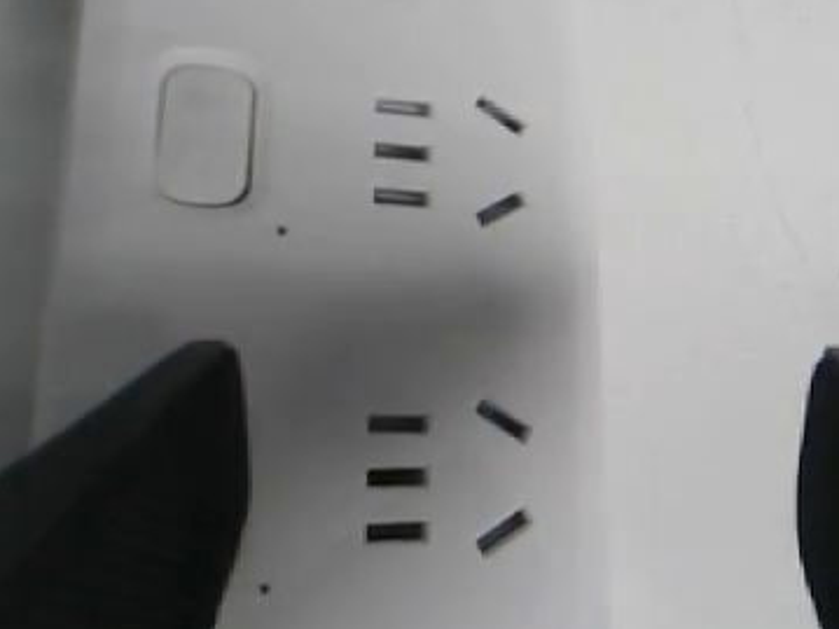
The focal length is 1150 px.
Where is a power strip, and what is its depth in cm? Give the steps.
Location: (323, 153)
Opposite edges: (52, 287), (594, 278)
Apparent size = √((594 − 52)² + (287 − 278)²) = 542 px
Physical size ≈ 7.0 cm
Distance from the camera = focal length × physical size / apparent size = 1150 × 7.0 / 542 = 14.9 cm
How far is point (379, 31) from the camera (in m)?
0.157
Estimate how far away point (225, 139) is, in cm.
14.5
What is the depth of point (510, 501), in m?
0.148
